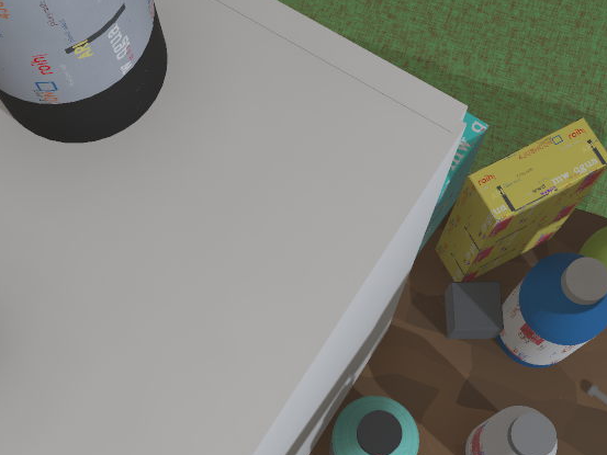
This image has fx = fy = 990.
> What depth does the camera see the point at x=111, y=114 at? In centimetres, please. Tell me briefly.
Somewhere near 40.0 cm.
> What depth does the camera see the bottle at x=373, y=442 at? In centimetres, please. Tell me briefly.
Somewhere near 66.2 cm.
> What depth does the camera see the point at x=170, y=314 at? In centimetres, please. Tell me briefly.
Somewhere near 39.4 cm.
